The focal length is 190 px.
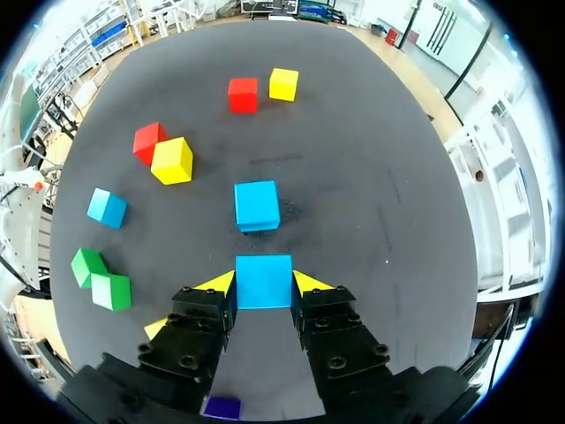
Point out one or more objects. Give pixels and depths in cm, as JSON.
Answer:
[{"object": "blue cube", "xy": [263, 281], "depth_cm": 9.4}]

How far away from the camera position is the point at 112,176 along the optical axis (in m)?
0.164

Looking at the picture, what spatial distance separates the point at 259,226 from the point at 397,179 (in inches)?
6.50

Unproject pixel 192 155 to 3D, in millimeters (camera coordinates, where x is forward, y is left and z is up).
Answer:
(170, 77, 49)

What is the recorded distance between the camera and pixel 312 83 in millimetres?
219

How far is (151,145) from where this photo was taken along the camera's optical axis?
0.476ft

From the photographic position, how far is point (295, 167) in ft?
0.569

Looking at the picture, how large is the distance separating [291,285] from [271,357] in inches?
3.48

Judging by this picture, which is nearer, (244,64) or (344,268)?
(344,268)

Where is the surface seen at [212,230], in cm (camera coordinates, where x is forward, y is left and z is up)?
(15.2, 4.8, -2.2)

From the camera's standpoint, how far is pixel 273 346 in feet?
0.400

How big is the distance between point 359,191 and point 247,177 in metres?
0.109

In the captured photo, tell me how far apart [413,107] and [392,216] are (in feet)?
0.801

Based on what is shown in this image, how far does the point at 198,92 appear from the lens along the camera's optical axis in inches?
8.14

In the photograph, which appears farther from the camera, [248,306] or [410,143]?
[410,143]

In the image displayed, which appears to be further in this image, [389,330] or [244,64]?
[244,64]

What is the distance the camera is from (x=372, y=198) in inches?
6.57

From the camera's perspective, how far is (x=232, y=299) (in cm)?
8.3
